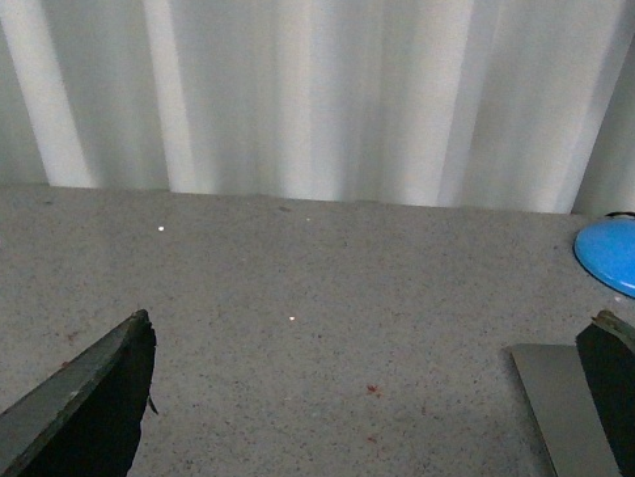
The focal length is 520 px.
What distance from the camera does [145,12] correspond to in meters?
0.531

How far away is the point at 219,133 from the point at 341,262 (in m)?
0.219

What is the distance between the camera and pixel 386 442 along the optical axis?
36.5 centimetres

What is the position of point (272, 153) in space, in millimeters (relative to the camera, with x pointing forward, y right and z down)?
(629, -53, -102)

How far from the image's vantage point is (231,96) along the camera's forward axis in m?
0.598

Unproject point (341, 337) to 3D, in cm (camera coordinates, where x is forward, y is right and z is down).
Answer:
(45.0, 2.0, 8.4)

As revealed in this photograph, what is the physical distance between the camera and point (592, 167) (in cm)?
63.7

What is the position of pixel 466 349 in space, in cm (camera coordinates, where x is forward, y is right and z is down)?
(44.7, 12.7, 9.4)

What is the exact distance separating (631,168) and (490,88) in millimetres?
215

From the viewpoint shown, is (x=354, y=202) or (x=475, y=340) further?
(x=354, y=202)

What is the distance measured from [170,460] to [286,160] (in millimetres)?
369

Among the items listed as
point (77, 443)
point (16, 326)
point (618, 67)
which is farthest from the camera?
point (618, 67)

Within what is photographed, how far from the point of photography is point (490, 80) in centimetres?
56.8

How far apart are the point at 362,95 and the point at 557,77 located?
0.707ft

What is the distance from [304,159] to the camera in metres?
0.611

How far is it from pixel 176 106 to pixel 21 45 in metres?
0.170

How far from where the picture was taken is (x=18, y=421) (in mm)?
69

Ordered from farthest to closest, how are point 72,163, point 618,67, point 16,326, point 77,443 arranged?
point 72,163 → point 618,67 → point 16,326 → point 77,443

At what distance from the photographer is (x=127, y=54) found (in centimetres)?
58.3

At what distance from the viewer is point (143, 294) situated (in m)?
0.486

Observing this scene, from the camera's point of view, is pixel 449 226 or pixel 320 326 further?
pixel 449 226

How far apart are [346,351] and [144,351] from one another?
35.7 cm
